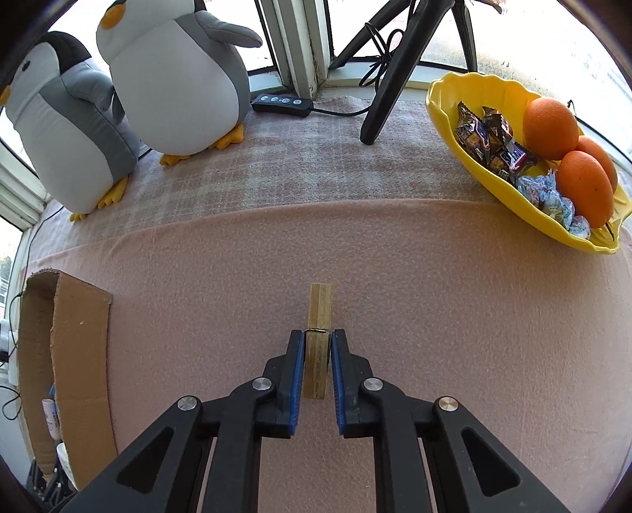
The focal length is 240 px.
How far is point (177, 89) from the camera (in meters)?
0.132

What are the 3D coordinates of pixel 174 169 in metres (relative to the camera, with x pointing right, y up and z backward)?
(-0.152, 0.111, -0.211)

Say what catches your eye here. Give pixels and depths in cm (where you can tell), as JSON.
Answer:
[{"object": "cardboard box", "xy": [79, 355]}, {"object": "wooden clothespin", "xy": [321, 304], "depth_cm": 12.2}, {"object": "yellow bowl", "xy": [474, 166], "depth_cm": 11.6}, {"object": "tripod leg", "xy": [391, 87], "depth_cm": 14.0}]

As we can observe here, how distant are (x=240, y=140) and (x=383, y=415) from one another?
24.3 centimetres

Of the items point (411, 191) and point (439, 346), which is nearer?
point (439, 346)

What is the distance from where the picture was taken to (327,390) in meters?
0.128

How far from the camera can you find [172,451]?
0.044m

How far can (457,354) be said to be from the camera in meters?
0.124

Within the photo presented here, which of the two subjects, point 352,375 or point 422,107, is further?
point 422,107

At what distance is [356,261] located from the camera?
0.151 m

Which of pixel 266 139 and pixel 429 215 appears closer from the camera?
pixel 429 215

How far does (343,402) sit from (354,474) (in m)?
0.085

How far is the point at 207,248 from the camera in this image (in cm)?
16.9

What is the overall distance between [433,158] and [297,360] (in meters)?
0.188

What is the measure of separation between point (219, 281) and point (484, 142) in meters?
0.223

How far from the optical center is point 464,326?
0.129m

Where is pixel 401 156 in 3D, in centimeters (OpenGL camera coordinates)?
(7.0, 9.7, -17.7)

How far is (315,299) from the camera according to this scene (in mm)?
123
